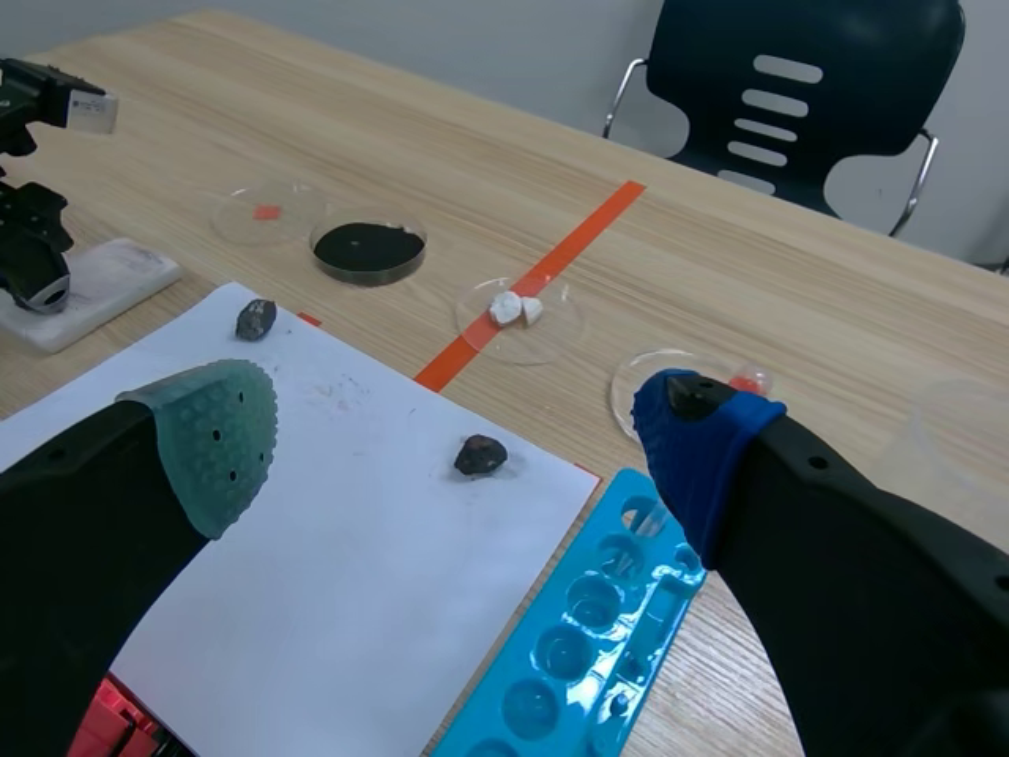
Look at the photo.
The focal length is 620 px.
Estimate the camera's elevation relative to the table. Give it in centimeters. roughly 28.8 cm
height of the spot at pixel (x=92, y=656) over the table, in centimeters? roughly 19.6 cm
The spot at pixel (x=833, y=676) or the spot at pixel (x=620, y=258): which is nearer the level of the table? the spot at pixel (x=620, y=258)
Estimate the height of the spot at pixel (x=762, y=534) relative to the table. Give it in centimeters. roughly 20.7 cm
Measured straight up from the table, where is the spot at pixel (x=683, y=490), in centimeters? roughly 19.6 cm
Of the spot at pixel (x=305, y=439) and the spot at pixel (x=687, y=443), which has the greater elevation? the spot at pixel (x=687, y=443)
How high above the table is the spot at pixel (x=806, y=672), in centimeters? roughly 20.1 cm
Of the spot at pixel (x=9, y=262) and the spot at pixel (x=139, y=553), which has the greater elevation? the spot at pixel (x=139, y=553)
